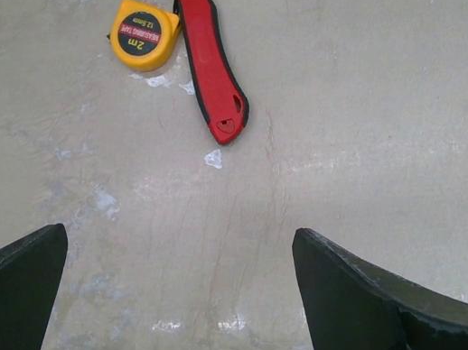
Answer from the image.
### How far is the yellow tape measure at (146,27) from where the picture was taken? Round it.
0.34 metres

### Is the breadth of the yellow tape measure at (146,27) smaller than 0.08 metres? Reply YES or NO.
YES

